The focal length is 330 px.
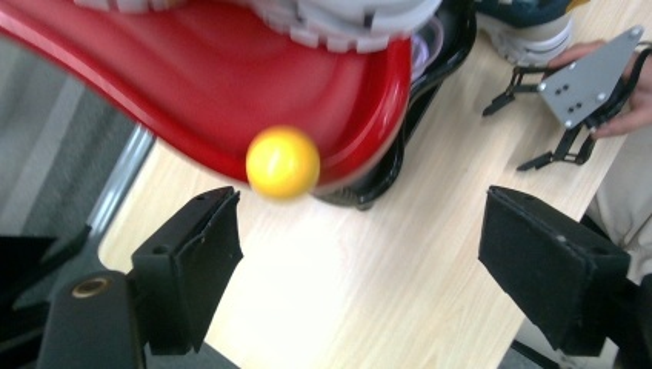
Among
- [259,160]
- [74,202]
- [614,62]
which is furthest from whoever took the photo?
[74,202]

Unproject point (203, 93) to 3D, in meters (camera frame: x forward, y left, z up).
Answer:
(0.165, 0.061, 0.046)

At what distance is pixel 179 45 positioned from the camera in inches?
6.52

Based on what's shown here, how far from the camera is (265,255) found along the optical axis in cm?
49.1

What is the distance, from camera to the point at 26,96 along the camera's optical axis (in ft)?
4.423

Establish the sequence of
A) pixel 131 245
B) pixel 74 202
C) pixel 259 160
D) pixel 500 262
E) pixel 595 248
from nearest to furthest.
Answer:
pixel 595 248 → pixel 500 262 → pixel 259 160 → pixel 131 245 → pixel 74 202

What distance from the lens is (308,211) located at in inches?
19.09

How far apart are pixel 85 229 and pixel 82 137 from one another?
362 mm

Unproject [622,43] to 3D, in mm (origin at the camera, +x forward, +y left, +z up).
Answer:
(290, -259, 123)

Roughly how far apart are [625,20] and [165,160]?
2.212ft

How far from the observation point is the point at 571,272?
0.064m

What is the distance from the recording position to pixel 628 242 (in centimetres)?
51.3

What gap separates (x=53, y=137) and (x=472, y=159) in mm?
1562

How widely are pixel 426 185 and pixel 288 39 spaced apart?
1.083 ft

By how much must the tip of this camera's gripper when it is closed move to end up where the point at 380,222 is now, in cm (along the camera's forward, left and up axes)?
(35.2, -6.6, -4.5)

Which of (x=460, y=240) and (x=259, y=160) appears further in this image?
(x=460, y=240)

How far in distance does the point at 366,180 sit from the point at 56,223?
56.88 inches

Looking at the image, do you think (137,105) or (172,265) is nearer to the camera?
(172,265)

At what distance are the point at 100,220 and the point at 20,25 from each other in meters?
1.353

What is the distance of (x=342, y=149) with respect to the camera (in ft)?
0.532

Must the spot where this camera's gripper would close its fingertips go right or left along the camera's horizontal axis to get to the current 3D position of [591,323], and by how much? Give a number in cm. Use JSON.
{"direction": "right", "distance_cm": 4.1}

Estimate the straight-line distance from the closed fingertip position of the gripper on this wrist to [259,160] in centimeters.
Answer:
4.6

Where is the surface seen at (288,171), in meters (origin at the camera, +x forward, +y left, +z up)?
(0.133, 0.015, 0.005)

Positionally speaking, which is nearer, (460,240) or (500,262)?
(500,262)

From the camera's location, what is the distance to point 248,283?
492mm

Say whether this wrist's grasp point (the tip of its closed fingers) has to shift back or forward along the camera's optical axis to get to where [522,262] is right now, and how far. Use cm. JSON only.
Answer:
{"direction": "back", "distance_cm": 3.4}

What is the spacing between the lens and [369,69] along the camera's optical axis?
0.582ft
